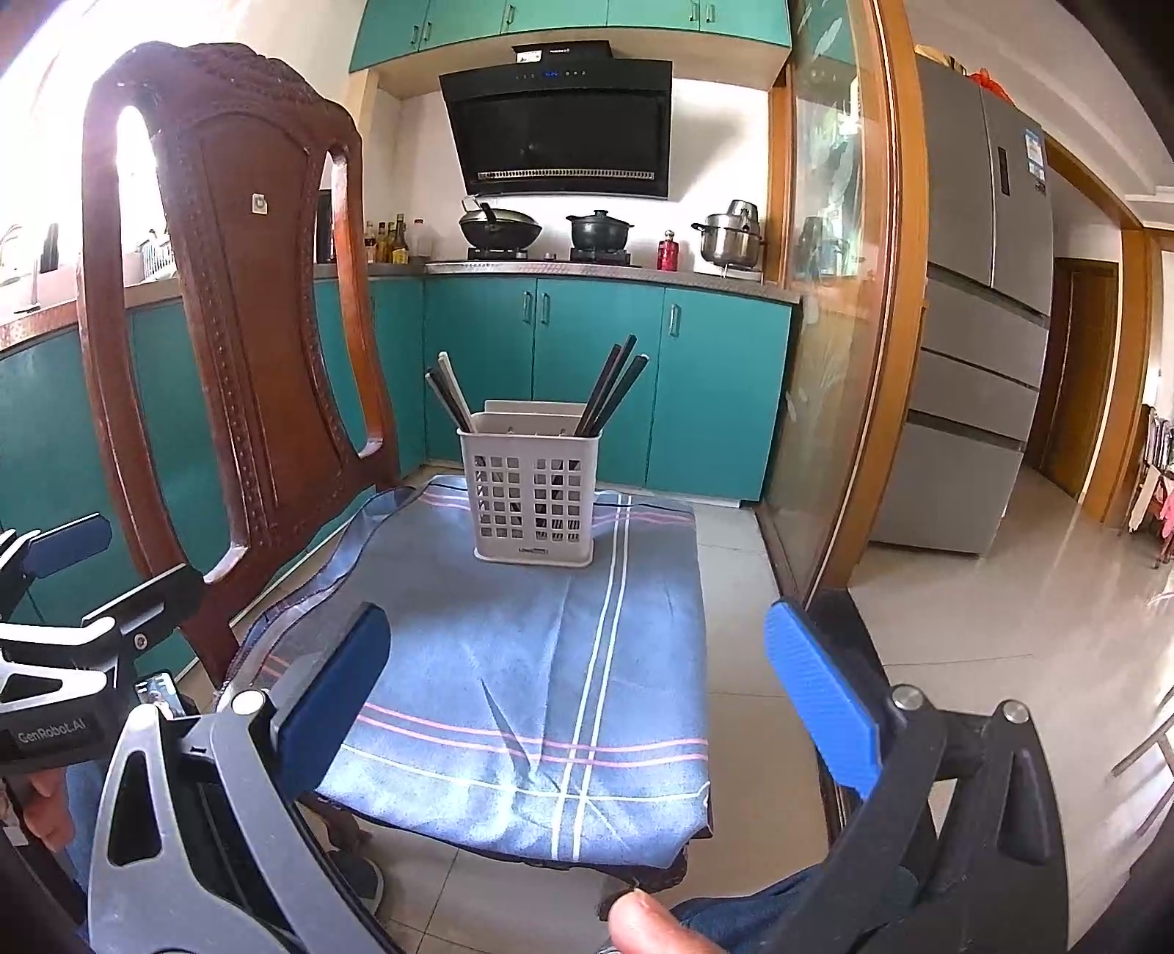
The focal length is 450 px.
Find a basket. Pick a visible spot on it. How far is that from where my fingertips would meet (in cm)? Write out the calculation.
Where the fingertips would meet: pixel (584, 600), depth ≈ 12.9 cm
Basket: pixel (527, 475), depth ≈ 45.7 cm
Ahead = object depth - fingertip depth = 45.7 - 12.9 = 32.8 cm
Right of the fingertips ≈ -5.4 cm
Down from the fingertips ≈ -3.7 cm
Total distance = sqrt(ahead^2 + right^2 + down^2) = sqrt(32.8^2 + (-5.4)^2 + (-3.7)^2) = 33.4 cm
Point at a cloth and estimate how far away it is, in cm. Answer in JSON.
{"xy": [532, 717], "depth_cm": 30.6}
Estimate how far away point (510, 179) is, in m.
1.62
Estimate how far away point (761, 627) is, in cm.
103.0
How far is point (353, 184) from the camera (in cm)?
45.1
